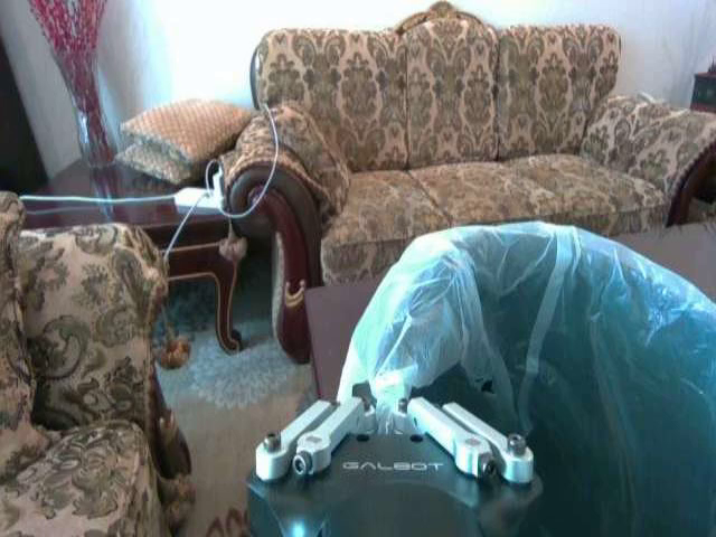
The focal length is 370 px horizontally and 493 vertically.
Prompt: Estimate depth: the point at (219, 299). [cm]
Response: 140cm

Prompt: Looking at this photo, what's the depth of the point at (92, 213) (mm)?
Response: 1357mm

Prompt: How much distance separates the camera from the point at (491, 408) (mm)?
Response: 261mm

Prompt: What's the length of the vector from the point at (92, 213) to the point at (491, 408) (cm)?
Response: 158cm

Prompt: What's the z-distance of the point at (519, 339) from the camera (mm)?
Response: 272mm

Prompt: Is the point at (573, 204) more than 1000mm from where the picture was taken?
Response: Yes

